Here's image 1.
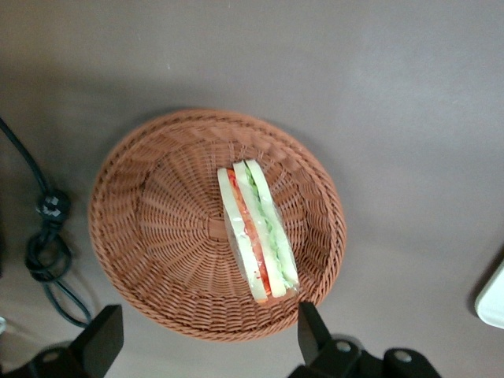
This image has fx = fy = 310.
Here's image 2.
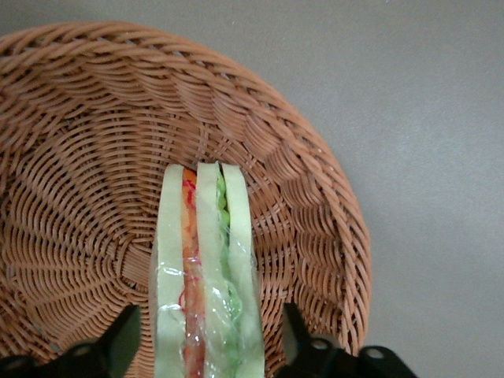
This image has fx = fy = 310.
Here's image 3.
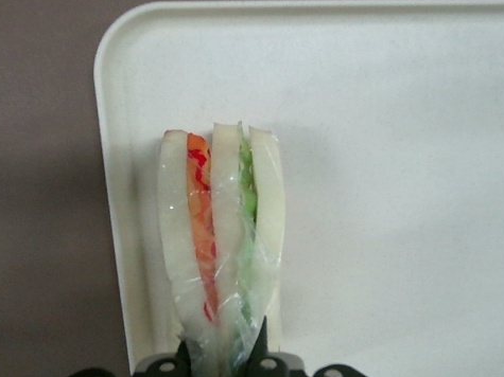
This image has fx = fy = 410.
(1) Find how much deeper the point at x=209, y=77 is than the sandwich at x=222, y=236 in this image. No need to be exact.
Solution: 6 cm.
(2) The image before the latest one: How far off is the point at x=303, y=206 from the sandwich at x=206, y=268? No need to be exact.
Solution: 7 cm.
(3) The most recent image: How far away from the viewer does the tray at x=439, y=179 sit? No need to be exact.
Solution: 23 cm.
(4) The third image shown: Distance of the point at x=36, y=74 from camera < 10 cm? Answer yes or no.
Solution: No.
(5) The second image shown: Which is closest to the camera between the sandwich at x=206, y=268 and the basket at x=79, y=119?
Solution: The sandwich.
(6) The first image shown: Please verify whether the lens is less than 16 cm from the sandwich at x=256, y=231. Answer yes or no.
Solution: No.
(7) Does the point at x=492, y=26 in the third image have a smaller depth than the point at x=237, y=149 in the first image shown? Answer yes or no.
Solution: Yes.
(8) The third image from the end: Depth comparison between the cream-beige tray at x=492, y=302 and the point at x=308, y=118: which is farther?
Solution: The cream-beige tray at x=492, y=302.
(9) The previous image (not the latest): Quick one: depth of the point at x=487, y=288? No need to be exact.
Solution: 23 cm.
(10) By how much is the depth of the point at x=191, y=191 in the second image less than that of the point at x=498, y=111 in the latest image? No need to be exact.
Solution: 6 cm.
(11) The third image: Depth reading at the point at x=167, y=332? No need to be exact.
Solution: 23 cm.
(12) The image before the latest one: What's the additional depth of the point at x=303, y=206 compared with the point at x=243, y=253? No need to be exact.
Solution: 3 cm.
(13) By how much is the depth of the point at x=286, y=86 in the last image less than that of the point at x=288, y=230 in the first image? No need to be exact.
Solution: 16 cm.
